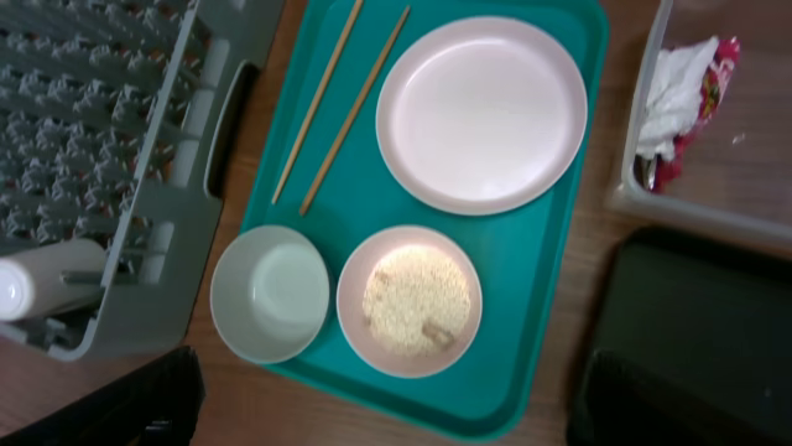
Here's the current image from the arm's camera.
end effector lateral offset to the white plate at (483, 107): Right: 0.083 metres.
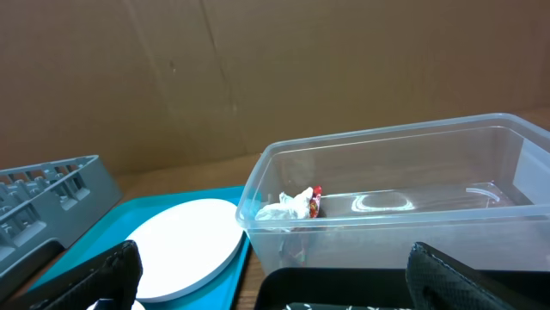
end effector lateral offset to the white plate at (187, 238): Left: 0.128 metres.
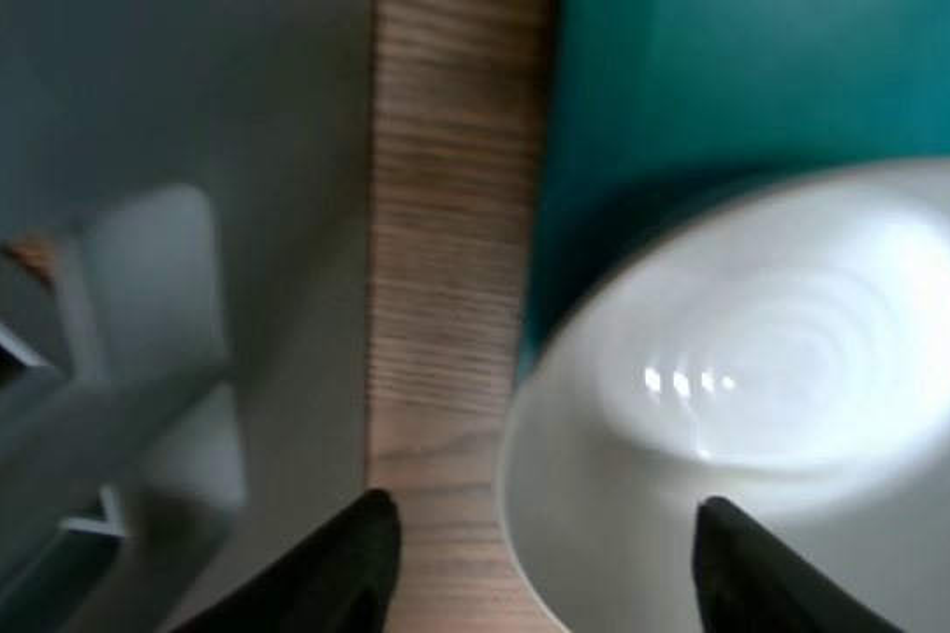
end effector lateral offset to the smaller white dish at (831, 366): Right: 0.066 metres.
